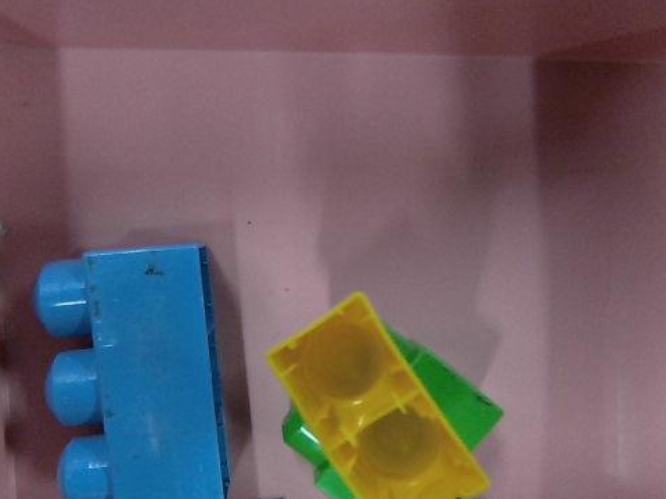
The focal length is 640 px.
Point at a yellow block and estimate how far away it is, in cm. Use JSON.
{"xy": [381, 429], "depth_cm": 19.7}
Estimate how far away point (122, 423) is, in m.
0.217
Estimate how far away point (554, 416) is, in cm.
27.5
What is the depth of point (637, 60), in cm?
26.0
